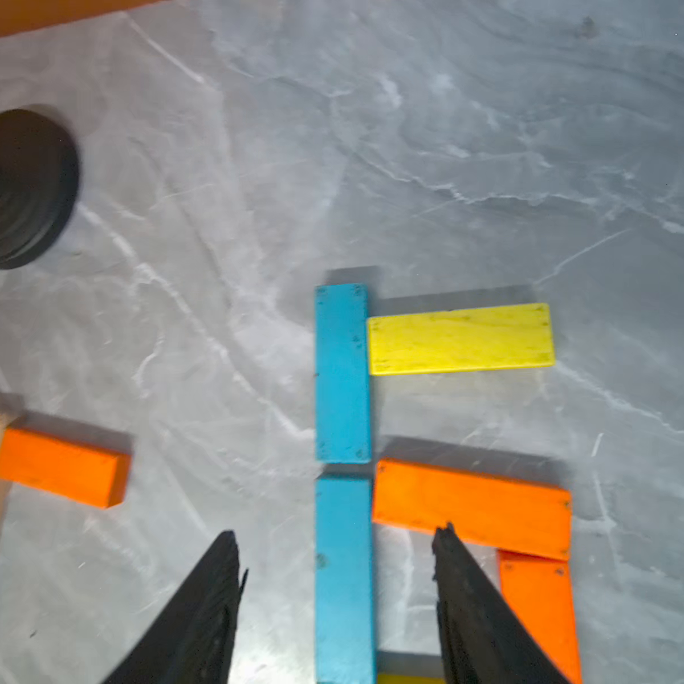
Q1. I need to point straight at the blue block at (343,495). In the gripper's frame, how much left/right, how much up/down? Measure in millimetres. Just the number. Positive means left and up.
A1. -2, -70

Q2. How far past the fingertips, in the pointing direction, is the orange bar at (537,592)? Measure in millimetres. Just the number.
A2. 45

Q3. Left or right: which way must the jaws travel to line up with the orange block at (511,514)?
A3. right

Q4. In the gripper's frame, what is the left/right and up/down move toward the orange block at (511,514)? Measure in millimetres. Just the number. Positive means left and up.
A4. -81, -64

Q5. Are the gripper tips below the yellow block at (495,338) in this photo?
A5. yes

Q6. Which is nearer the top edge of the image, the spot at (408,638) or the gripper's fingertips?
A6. the gripper's fingertips

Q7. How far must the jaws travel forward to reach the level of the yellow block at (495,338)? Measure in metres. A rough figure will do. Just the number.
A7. 0.11

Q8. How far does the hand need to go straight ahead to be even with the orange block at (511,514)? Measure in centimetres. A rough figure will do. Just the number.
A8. 6

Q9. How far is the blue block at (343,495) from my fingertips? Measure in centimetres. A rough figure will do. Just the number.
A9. 11

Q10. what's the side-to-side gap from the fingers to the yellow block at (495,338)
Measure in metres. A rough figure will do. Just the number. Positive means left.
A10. -0.08

